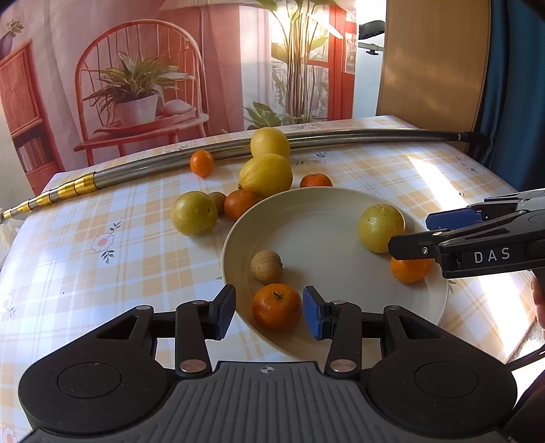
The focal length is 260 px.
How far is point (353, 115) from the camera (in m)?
0.81
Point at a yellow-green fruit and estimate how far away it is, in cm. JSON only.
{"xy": [381, 222], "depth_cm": 21.1}
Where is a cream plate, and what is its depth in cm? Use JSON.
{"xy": [309, 225], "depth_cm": 26.0}
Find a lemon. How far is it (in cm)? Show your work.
Pixel: (265, 174)
Edges: (239, 185), (290, 166)
Size in pixels = sqrt((290 - 239)^2 + (185 - 166)^2) = 54 px
Actual size ≈ 6.1 cm
Distance = focal length * actual size / size in pixels = 260 * 6.1 / 54 = 29.4 cm
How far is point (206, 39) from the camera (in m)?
0.56
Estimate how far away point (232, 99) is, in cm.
71.0
